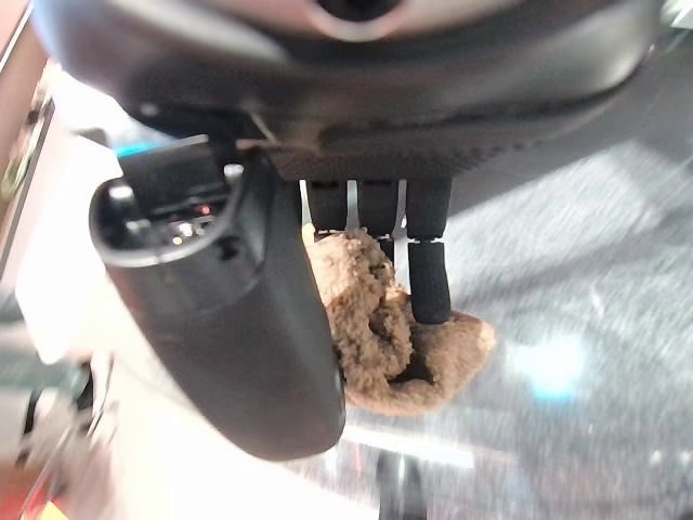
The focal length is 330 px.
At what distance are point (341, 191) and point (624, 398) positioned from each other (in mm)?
417

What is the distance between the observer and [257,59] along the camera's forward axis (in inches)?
1.62

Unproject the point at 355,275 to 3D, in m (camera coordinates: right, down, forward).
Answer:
(0.004, 0.002, 0.111)

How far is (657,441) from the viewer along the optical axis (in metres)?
0.327

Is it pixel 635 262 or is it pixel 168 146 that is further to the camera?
pixel 635 262

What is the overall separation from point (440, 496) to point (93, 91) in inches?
21.15

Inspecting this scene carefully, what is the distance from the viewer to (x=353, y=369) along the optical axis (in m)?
0.097

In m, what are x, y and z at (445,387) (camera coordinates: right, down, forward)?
(0.034, 0.040, 0.110)

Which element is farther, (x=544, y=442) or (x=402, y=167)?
(x=544, y=442)

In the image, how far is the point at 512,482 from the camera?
0.394 metres

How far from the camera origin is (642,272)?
377 millimetres

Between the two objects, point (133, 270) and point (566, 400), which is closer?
point (133, 270)

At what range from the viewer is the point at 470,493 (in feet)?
1.368

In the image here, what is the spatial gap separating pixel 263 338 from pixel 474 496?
487 millimetres

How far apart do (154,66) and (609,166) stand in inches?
21.74

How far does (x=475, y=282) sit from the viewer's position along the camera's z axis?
0.488m

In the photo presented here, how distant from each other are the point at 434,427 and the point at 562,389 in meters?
0.172

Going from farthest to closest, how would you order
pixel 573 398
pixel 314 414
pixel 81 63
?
1. pixel 573 398
2. pixel 314 414
3. pixel 81 63

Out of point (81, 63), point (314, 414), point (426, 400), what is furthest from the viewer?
point (426, 400)

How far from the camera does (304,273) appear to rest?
66 mm

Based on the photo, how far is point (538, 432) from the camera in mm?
392

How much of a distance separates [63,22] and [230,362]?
0.053 metres

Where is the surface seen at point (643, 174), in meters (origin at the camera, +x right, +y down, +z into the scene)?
(0.375, -0.118, 0.405)
